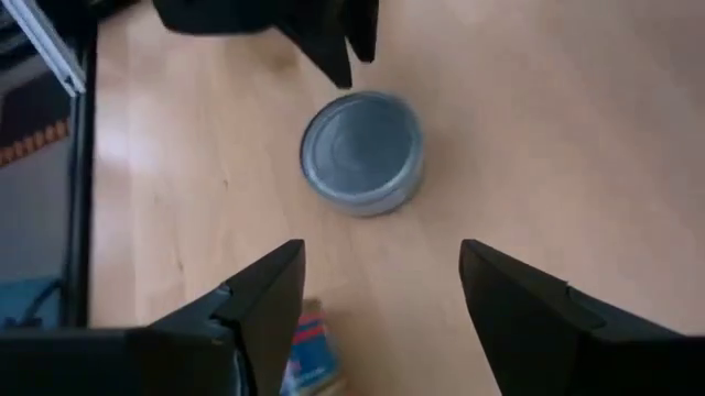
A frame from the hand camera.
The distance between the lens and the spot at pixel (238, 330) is 6.0 cm.
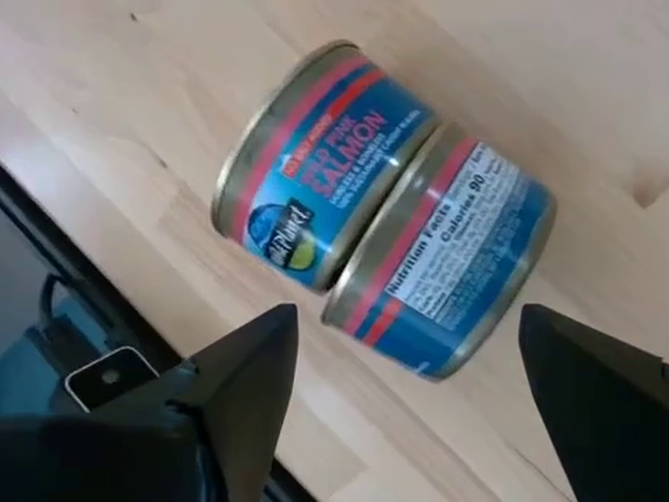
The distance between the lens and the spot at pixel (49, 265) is 31.3 cm.
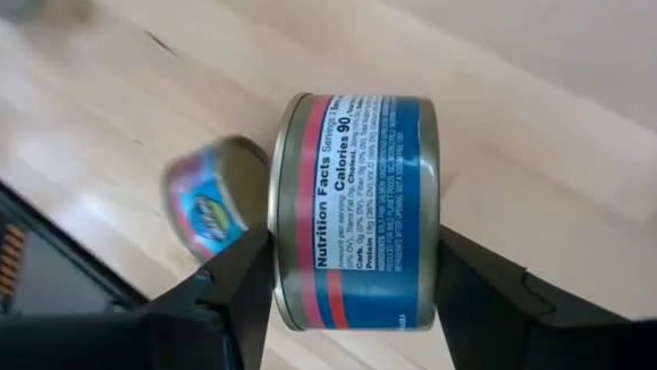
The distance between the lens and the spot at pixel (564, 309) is 6.2 cm.
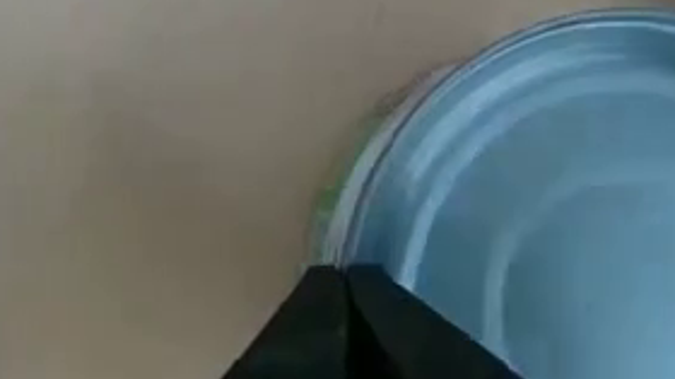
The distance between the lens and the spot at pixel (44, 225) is 11.3 cm.
